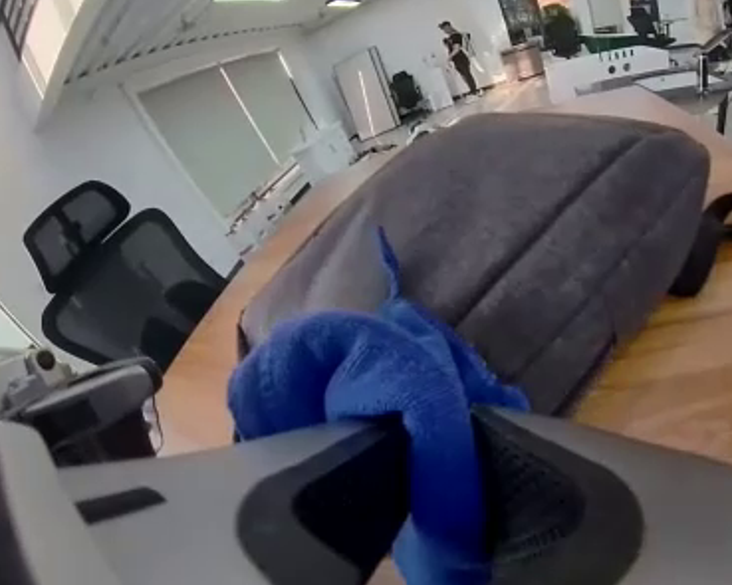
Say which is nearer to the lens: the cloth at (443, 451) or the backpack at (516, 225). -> cloth
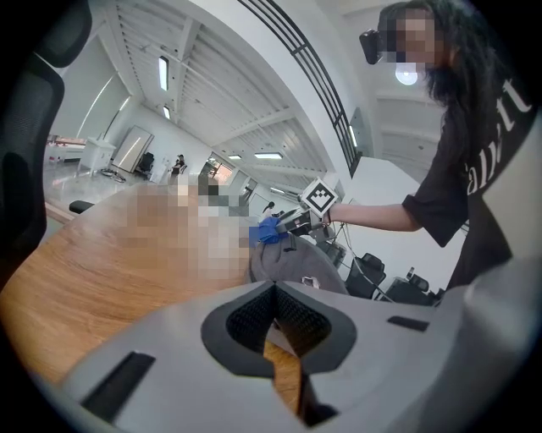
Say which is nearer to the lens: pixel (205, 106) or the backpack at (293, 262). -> backpack at (293, 262)
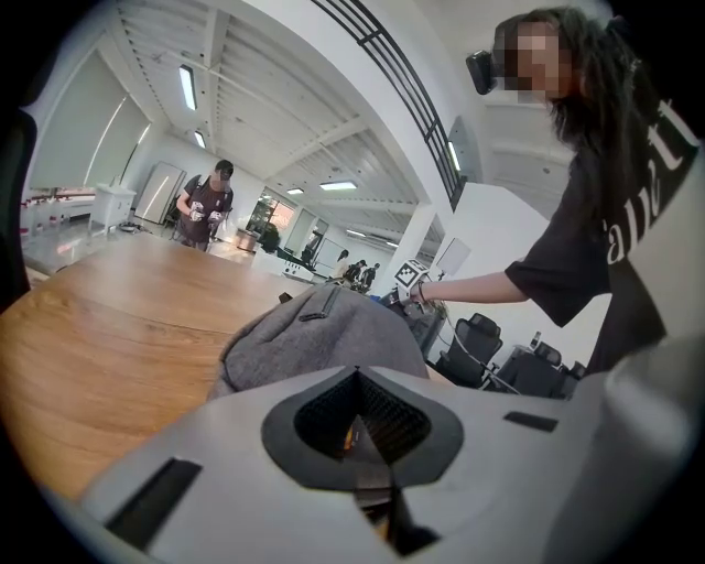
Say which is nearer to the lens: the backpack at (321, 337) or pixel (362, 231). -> backpack at (321, 337)
